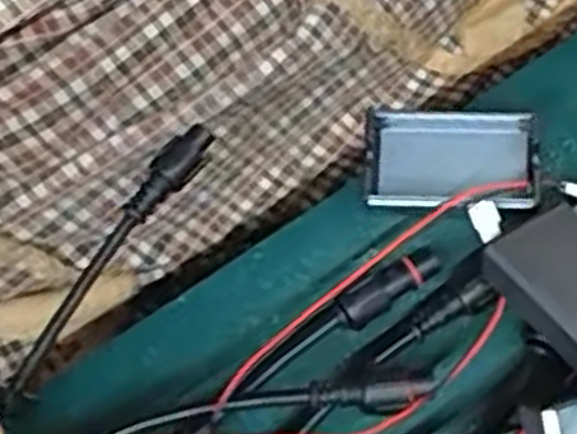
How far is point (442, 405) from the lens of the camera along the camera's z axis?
27.1 cm

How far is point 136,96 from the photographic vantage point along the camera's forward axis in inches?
12.97

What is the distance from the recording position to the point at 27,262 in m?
0.350

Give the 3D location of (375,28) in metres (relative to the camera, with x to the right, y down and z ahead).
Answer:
(0.032, -0.069, 0.340)

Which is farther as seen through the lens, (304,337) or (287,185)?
(287,185)

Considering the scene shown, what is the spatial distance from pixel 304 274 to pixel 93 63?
0.099m

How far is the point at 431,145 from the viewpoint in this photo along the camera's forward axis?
0.951ft

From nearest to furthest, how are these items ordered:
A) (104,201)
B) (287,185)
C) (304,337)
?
(304,337)
(104,201)
(287,185)

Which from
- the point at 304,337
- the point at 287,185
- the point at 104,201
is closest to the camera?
the point at 304,337

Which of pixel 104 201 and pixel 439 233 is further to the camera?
pixel 104 201

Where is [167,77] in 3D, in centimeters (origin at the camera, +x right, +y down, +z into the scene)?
(-4.1, -4.8, 33.0)

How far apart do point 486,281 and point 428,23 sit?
13.6 cm

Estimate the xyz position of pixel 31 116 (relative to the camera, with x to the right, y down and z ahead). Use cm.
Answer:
(-8.2, -3.3, 31.6)

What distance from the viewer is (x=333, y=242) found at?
28.8 cm

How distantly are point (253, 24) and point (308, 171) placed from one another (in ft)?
0.245

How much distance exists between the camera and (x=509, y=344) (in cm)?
26.8

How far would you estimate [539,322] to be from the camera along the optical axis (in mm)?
243

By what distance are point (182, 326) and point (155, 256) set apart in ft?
0.287

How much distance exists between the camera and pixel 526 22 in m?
0.390

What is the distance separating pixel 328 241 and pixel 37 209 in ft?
0.344

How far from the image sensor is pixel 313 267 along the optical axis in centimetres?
28.7

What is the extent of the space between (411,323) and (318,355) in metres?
0.031

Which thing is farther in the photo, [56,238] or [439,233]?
[56,238]
